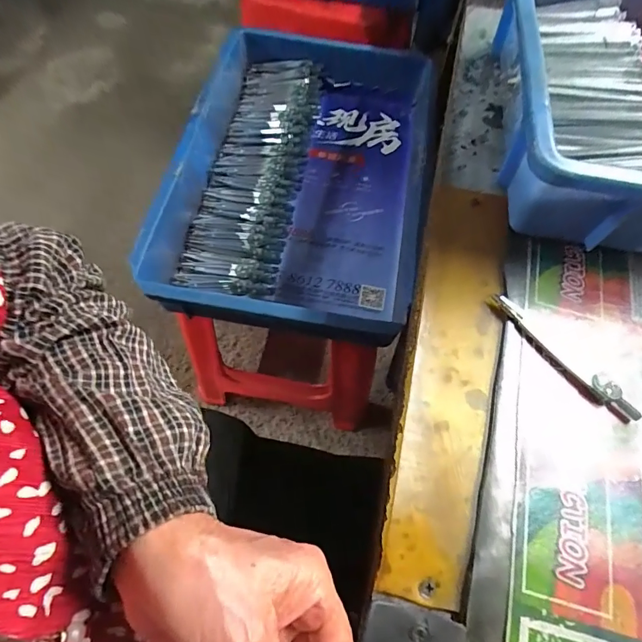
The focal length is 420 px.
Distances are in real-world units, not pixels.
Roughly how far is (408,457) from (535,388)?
99 millimetres

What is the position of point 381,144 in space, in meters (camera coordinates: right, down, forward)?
(0.084, -0.246, 0.588)

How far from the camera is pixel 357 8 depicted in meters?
0.719

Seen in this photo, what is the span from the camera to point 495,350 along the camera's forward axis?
28.2 cm

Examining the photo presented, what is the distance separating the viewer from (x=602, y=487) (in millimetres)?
247

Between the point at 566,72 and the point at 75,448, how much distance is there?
1.430 feet

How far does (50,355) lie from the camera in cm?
24.7

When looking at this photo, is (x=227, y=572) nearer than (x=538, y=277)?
Yes

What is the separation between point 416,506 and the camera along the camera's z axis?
239mm

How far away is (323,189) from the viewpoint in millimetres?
556

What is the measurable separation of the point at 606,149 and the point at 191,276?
0.392m

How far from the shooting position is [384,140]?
23.36 inches

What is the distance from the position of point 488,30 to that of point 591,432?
0.412m

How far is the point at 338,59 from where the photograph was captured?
0.578 meters

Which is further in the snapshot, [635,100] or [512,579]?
[635,100]

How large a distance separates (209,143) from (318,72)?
0.186 meters

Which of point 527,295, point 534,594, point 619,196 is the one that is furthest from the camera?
point 527,295

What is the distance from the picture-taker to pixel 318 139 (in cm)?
58.6

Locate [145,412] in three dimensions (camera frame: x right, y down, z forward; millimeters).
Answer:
(-94, 49, 225)

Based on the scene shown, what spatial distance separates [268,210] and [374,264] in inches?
5.48

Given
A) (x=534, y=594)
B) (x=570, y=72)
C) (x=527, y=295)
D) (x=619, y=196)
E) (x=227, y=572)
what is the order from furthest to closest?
(x=570, y=72) > (x=527, y=295) > (x=619, y=196) > (x=534, y=594) > (x=227, y=572)

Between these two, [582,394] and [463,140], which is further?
[463,140]

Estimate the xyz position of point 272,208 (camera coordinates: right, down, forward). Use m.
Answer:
(-0.057, -0.131, 0.490)
